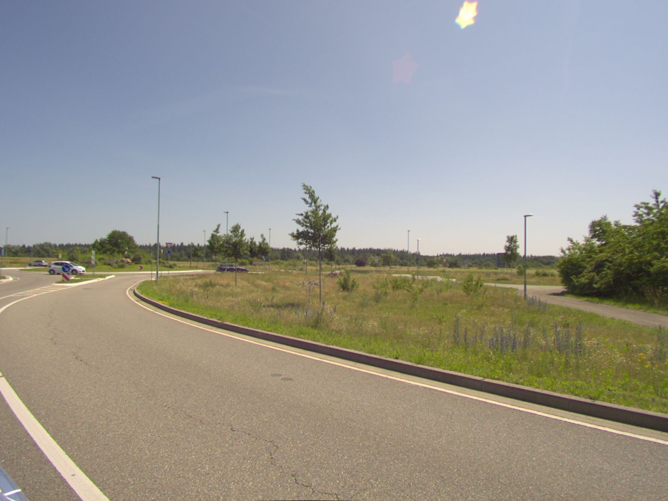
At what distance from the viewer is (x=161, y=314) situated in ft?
46.1

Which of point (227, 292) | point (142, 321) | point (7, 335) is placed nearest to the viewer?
point (7, 335)

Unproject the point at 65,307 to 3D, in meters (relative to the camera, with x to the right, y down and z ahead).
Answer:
(-10.45, 2.13, 15.60)

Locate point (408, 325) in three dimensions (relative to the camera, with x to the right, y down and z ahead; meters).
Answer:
(2.46, 2.42, 14.11)

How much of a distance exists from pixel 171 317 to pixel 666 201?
28.4m

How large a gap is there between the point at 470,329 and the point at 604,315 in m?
9.19

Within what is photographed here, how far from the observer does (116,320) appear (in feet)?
38.5

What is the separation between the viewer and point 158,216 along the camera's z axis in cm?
3126

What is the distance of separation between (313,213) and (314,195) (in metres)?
1.18

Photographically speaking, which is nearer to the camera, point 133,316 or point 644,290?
point 133,316

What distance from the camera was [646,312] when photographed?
71.1 feet

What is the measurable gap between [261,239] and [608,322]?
4233cm

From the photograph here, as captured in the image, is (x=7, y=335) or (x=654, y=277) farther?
(x=654, y=277)

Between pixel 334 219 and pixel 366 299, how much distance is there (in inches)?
209

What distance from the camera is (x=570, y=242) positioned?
1481 inches

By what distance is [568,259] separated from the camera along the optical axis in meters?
34.8

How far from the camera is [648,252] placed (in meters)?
29.5

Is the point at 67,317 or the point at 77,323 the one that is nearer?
the point at 77,323

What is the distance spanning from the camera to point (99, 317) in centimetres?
1235

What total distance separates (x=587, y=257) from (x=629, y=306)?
11.2 m

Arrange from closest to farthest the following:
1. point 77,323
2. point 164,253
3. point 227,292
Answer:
point 77,323 → point 227,292 → point 164,253

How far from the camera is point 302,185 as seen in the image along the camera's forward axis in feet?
64.3

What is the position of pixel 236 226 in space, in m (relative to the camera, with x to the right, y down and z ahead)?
(-7.01, -1.67, 29.38)
